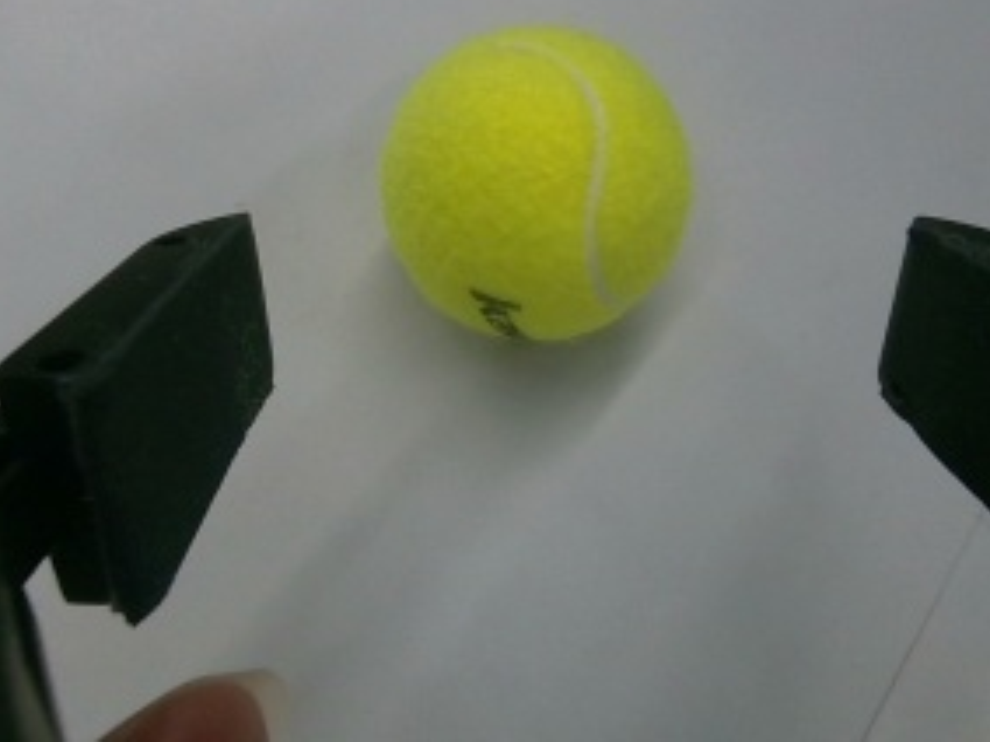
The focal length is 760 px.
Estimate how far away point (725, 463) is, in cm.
17.9
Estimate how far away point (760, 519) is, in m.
0.175
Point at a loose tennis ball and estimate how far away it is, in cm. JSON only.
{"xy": [540, 180], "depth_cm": 13.5}
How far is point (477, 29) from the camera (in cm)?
22.7
